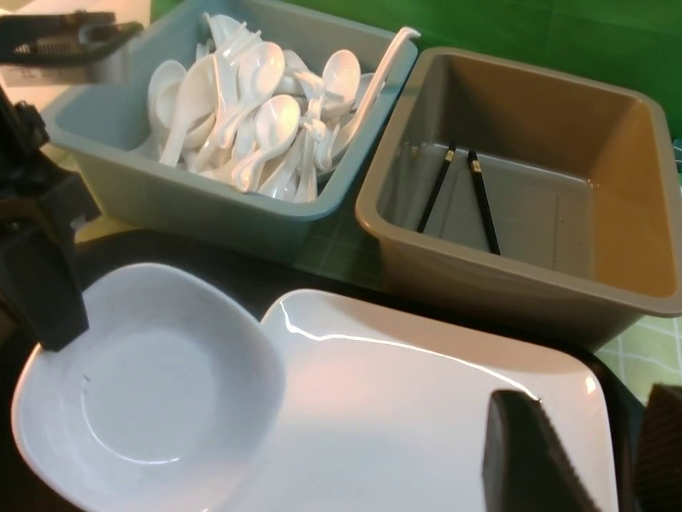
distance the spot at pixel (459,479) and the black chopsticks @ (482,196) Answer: 294 millimeters
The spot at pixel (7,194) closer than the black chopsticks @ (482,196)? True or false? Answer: True
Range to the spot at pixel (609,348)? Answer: 493 millimeters
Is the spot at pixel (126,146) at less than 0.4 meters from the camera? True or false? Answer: False
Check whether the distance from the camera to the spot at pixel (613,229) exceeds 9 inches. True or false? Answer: True
